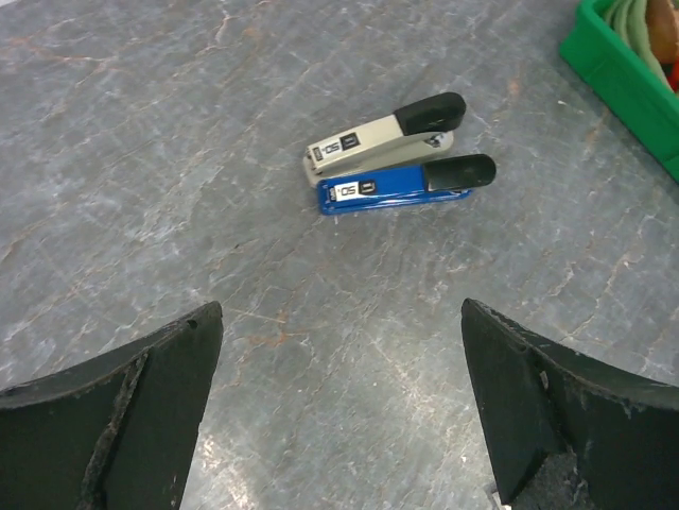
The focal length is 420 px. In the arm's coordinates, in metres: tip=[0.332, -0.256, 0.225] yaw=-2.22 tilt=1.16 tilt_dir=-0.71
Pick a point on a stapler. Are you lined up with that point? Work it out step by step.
Stapler: at (416, 133)
Going straight down, the gripper lands at: (310, 350)
Gap right in the picture ≈ 0.085 m
Gap up in the picture ≈ 0.180 m
Picture right, in the arm's axes = (cos(yaw), sin(yaw)) = (cos(-2.22), sin(-2.22)) = (-0.605, -0.797)
Picture up, in the arm's axes = (-sin(yaw), cos(yaw)) = (0.797, -0.605)
Move = gap right * picture right + gap up * picture up = 0.085 * (-0.605, -0.797) + 0.180 * (0.797, -0.605) = (0.092, -0.177) m
Target = tip + move = (0.332, -0.256) + (0.092, -0.177) = (0.424, -0.433) m
Length of the move = sqrt(0.092^2 + (-0.177)^2) = 0.199 m
Lined up (within 0.02 m)? 0.199 >= 0.02, so no
